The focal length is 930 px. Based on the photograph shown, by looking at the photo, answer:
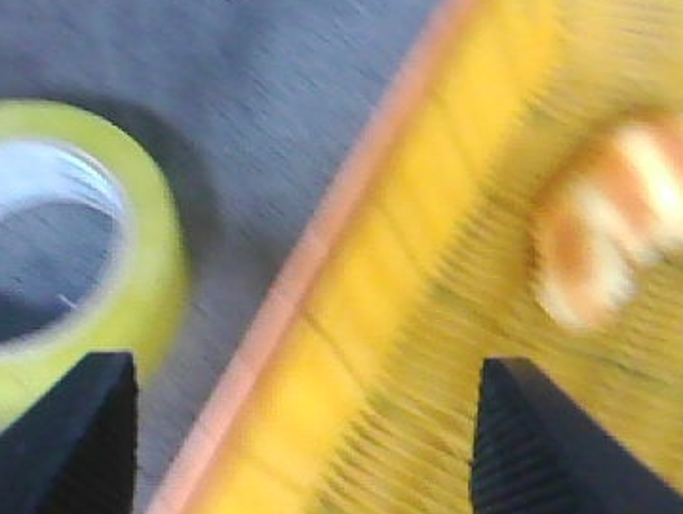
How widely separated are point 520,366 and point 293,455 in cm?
19.1

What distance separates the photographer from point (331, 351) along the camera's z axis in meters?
0.298

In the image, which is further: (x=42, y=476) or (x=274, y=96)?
(x=274, y=96)

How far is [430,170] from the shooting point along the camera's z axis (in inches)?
12.65

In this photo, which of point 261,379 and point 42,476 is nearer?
point 42,476

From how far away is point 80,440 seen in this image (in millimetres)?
90

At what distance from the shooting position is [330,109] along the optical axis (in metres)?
0.391

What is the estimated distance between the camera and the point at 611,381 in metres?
0.344

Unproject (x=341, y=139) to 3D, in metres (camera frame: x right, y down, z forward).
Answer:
(0.000, -0.049, 0.386)

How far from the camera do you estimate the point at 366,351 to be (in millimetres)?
319

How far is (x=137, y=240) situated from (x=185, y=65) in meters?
0.106

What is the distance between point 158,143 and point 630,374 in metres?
0.202

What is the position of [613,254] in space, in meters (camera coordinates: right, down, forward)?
(0.094, -0.001, 0.329)

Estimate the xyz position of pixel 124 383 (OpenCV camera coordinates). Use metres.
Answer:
(-0.024, 0.014, 0.105)

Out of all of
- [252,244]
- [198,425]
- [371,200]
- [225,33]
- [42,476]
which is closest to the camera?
[42,476]

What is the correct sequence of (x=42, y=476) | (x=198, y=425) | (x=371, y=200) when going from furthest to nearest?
(x=198, y=425)
(x=371, y=200)
(x=42, y=476)

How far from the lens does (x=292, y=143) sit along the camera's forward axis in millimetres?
384

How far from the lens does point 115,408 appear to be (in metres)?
0.102

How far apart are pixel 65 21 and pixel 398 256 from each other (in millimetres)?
187

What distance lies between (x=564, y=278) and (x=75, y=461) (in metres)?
0.264

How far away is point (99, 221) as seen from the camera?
370mm

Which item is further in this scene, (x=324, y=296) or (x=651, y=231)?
(x=651, y=231)

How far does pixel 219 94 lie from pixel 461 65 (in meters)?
0.117
